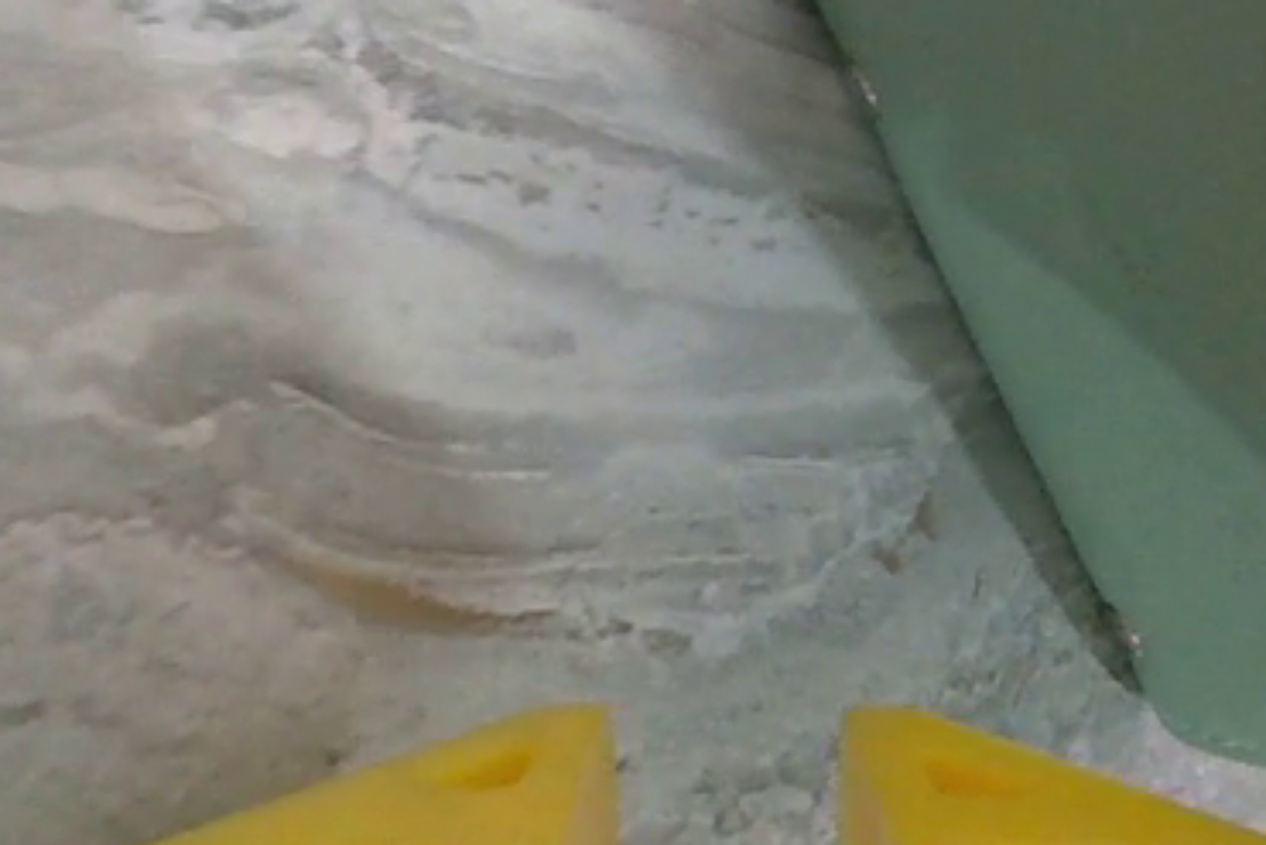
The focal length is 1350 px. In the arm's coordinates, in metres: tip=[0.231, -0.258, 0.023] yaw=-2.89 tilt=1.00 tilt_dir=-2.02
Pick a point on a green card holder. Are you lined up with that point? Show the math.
Green card holder: pixel (1236, 135)
Spot straight below the gripper: (546, 760)
Offset right in the image ≈ 0.017 m
Offset up in the image ≈ 0.043 m
Image right, in the arm's axes = (cos(yaw), sin(yaw)) = (cos(-2.89), sin(-2.89)) = (-0.969, -0.249)
Image up, in the arm's axes = (-sin(yaw), cos(yaw)) = (0.249, -0.969)
Move = offset right × image right + offset up × image up = 0.017 × (-0.969, -0.249) + 0.043 × (0.249, -0.969) = (-0.006, -0.046) m
Goal = tip + move = (0.231, -0.258) + (-0.006, -0.046) = (0.225, -0.304) m
Distance to move = √((-0.006)² + (-0.046)²) = 0.046 m
Lined up (within 0.02 m)? 0.046 ≥ 0.02, so no
